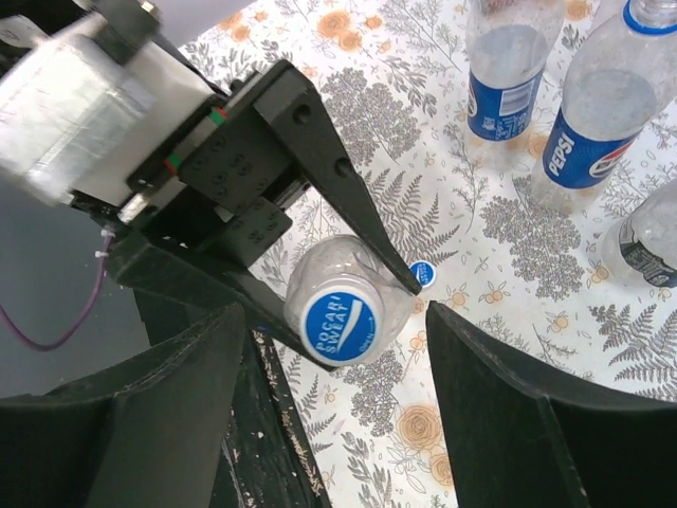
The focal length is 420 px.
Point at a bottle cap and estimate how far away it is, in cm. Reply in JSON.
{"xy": [342, 316], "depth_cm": 14.3}
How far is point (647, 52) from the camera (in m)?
0.22
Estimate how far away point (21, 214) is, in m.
0.61
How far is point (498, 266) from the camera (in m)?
0.41
